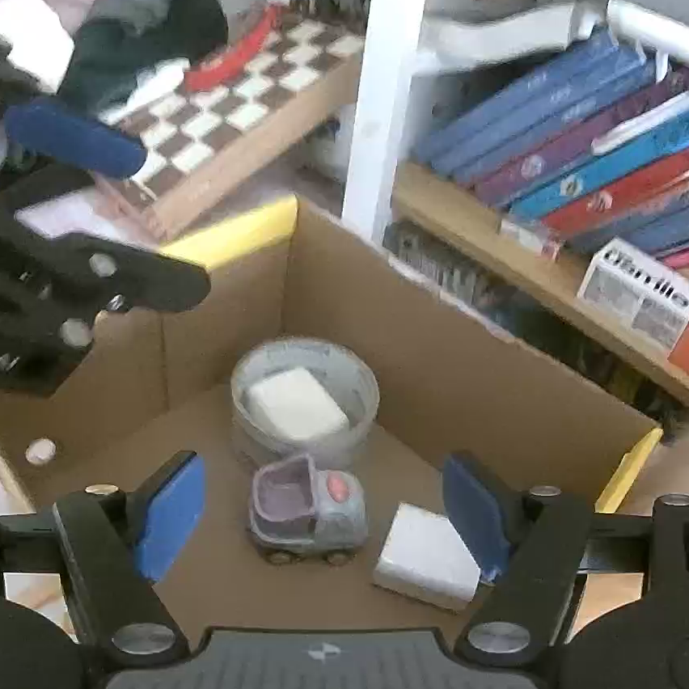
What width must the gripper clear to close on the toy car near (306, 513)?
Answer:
5.5 cm
